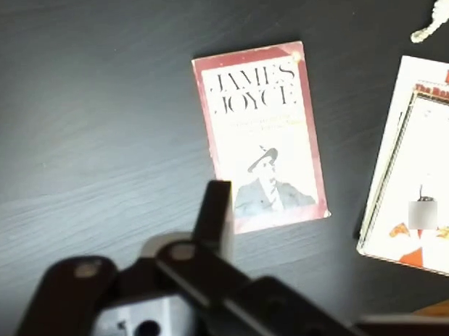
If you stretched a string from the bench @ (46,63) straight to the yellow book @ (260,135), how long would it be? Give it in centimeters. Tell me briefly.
Just about 21.5 centimetres.
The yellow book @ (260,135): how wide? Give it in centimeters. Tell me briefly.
roughly 10.9 centimetres
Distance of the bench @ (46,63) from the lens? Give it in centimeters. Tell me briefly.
The camera is 50.3 centimetres from the bench @ (46,63).
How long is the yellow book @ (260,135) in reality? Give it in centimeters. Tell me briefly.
around 18.6 centimetres
